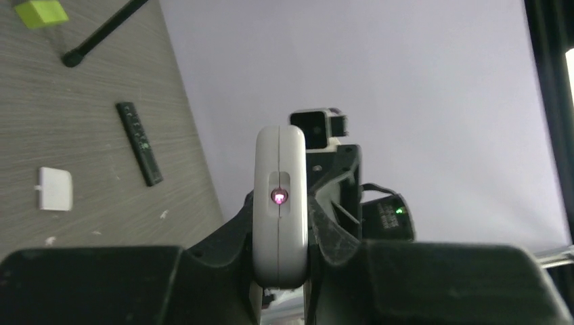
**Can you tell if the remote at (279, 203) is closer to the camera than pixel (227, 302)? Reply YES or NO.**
NO.

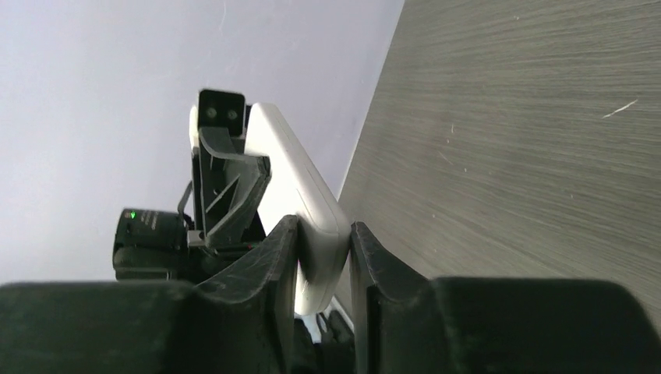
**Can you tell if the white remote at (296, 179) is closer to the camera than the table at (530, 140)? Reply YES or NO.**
YES.

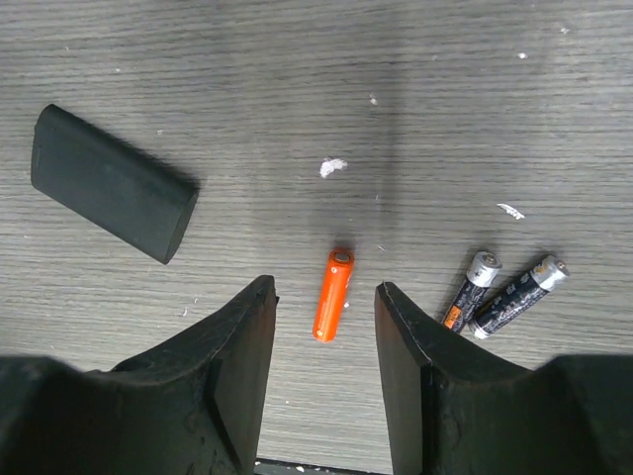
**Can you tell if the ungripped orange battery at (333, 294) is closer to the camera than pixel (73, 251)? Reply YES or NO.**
YES.

